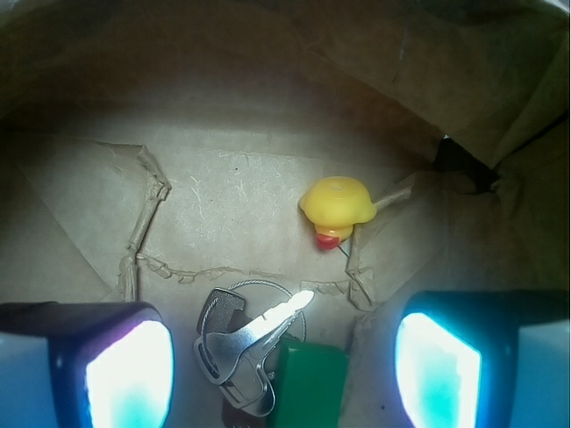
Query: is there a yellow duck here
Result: Yep.
